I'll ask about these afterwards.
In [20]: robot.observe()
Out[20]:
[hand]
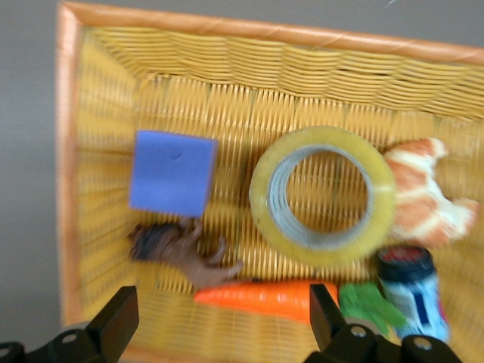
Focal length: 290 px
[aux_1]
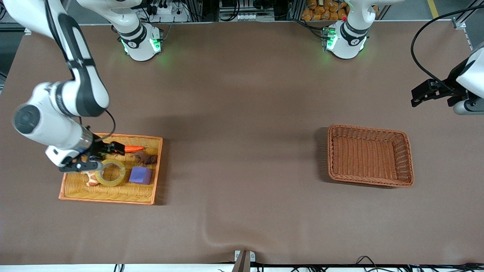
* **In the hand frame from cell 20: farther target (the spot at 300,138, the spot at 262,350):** the spot at 262,350
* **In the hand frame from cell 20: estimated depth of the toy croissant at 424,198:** 24.9 centimetres
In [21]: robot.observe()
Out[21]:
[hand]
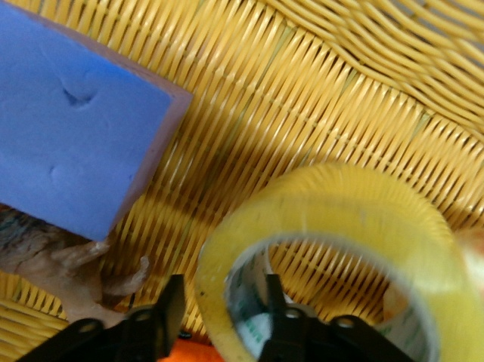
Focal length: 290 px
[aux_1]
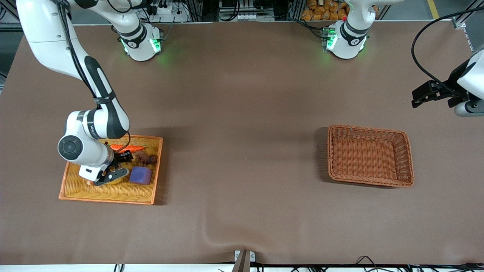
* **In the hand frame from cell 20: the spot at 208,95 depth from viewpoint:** 28.2 centimetres
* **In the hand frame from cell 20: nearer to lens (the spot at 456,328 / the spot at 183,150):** the spot at 183,150
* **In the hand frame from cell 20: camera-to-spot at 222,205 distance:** 29.8 centimetres
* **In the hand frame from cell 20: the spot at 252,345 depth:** 27.2 centimetres
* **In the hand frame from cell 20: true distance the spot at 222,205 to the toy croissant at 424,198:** 18.3 centimetres
